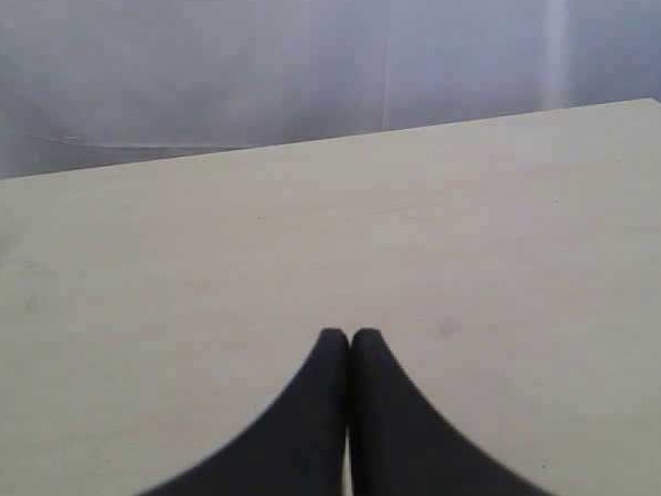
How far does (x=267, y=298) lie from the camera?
427mm

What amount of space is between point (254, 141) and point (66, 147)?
0.28 meters

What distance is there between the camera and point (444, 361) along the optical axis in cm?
35.3

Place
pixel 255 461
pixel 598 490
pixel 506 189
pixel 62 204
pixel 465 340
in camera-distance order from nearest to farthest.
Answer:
pixel 255 461
pixel 598 490
pixel 465 340
pixel 506 189
pixel 62 204

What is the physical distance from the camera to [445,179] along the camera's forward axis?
0.55 meters

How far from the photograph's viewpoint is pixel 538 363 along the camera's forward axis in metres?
0.34

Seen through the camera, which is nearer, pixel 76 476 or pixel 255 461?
pixel 255 461

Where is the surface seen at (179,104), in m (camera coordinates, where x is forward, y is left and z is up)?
(0.778, 0.213, 0.203)

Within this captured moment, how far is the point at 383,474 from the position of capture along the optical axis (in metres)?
0.07

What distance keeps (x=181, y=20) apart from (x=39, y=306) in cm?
42.5

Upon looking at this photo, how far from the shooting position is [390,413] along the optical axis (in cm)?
8.2

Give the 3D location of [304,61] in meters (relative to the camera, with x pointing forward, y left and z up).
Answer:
(0.739, 0.035, 0.252)

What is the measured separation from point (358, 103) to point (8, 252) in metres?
0.47

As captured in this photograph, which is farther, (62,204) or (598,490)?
(62,204)

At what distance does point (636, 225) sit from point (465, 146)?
206 millimetres

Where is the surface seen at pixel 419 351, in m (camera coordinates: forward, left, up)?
(0.363, -0.059, -0.067)

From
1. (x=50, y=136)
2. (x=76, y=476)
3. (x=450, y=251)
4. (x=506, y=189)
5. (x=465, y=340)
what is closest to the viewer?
(x=76, y=476)

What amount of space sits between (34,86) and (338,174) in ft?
1.56

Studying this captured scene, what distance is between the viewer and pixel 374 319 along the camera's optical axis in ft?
1.29

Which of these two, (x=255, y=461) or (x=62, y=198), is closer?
(x=255, y=461)

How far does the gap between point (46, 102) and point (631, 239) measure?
746 millimetres

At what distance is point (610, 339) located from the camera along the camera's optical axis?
0.35 meters

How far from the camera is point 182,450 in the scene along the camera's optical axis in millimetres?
324
